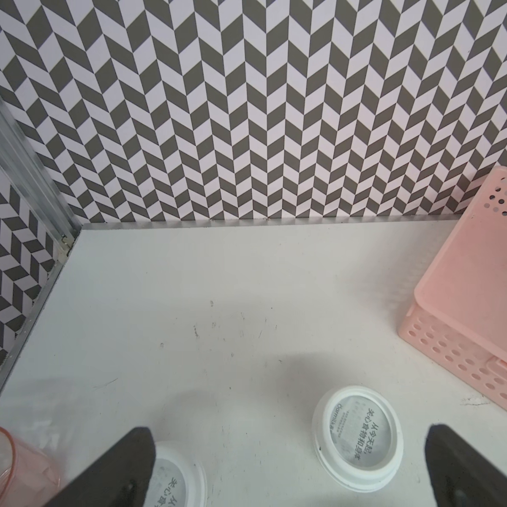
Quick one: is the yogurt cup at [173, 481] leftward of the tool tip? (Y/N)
Y

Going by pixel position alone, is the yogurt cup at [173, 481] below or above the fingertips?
below

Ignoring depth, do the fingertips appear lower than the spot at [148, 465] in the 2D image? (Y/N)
N

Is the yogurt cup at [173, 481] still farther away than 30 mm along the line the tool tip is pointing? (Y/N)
Y

